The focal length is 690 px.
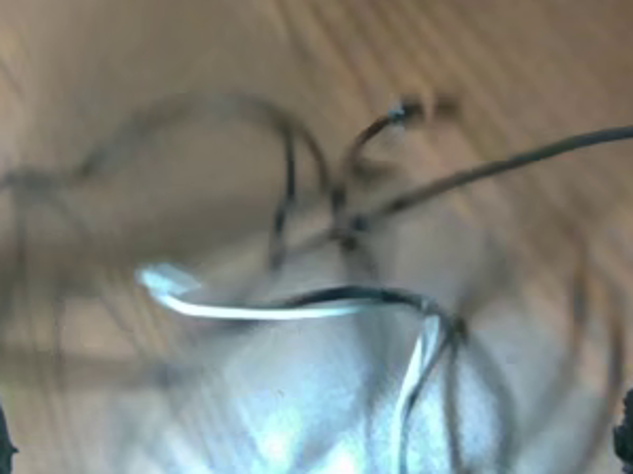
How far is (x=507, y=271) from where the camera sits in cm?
30.2

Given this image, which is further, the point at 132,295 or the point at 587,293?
the point at 132,295

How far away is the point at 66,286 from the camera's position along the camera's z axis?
0.45 meters

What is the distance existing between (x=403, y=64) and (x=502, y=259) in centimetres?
11.3

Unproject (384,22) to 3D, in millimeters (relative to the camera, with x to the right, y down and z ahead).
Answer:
(36, -113, 358)

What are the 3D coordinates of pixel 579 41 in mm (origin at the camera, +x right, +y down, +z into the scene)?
(116, -87, 303)

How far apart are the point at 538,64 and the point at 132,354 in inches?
10.71

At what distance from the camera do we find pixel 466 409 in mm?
300

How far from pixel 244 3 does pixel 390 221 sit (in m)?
0.17

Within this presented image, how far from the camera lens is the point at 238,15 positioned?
0.41 metres

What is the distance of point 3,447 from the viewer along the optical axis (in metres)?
0.10

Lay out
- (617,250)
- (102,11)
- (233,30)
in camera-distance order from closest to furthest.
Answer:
1. (617,250)
2. (233,30)
3. (102,11)

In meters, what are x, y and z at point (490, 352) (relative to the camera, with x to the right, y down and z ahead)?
(0.074, 0.049, 0.299)

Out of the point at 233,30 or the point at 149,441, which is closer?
the point at 149,441

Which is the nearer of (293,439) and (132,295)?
(293,439)

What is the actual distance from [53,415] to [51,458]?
25 millimetres

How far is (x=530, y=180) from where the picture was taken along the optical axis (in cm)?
30.3

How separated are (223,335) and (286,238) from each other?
0.06 metres

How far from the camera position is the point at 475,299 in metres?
0.31

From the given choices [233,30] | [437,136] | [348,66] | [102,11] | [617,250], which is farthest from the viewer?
[102,11]

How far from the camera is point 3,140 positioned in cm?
51.4

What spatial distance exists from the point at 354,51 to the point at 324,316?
14.1cm

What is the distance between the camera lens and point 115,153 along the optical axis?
1.462 feet
